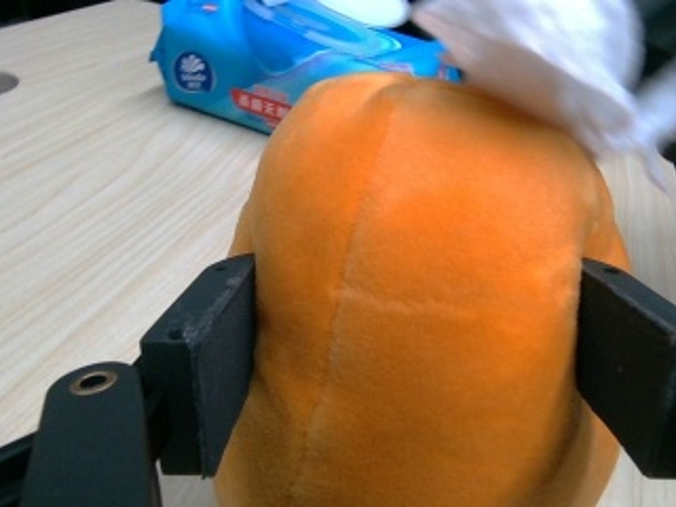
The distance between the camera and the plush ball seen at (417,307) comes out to 7.0cm.
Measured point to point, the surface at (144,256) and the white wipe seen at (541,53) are 20.8cm apart.
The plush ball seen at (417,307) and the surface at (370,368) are 1.2cm apart.
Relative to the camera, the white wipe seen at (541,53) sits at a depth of 7.8cm.
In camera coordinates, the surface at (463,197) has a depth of 7.2cm.
